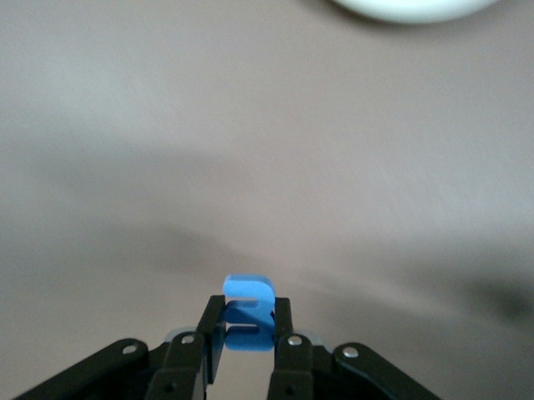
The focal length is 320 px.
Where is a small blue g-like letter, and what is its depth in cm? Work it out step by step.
Location: (251, 333)
Edges: (249, 275), (249, 350)
Size in pixels = 350 - 275 = 75 px
Real size ~ 3.6 cm
Distance from the camera = focal length * real size / size in pixels = 320 * 3.6 / 75 = 15.4 cm
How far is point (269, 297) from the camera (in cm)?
14.6
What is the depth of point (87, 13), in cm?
24.1
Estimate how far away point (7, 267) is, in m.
0.260
